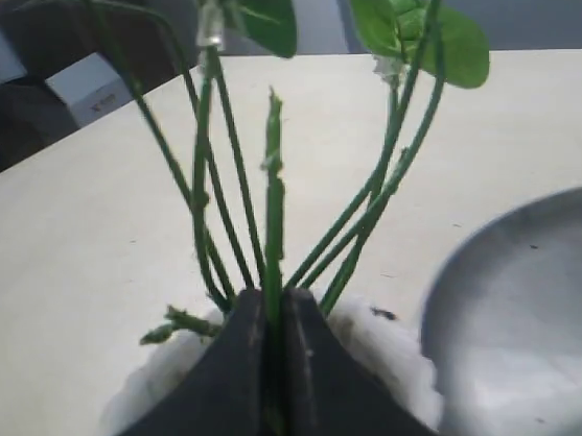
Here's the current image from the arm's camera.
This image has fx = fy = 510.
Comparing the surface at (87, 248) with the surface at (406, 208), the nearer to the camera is the surface at (406, 208).
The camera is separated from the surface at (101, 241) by 50.0cm.
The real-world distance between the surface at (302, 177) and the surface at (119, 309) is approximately 19.9cm.
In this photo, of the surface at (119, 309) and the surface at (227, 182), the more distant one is the surface at (227, 182).
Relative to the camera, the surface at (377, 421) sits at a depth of 7.0cm.
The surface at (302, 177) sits 48.7cm from the camera.
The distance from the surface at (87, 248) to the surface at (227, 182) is 15.0cm.
